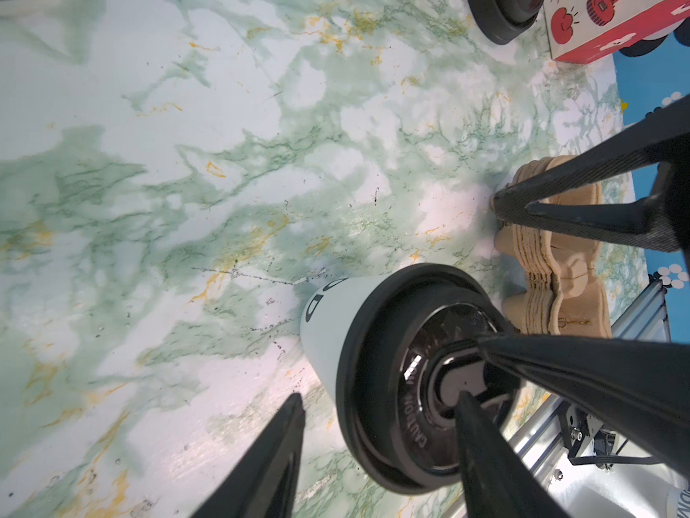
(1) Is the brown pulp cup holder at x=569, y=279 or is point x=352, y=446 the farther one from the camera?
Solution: the brown pulp cup holder at x=569, y=279
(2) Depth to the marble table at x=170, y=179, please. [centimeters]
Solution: 17.9cm
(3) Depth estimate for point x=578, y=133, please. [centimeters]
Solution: 39.2cm
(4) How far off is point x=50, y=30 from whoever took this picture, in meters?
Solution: 0.156m
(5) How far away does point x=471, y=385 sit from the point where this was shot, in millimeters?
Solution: 115mm
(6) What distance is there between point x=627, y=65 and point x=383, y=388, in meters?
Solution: 0.745m
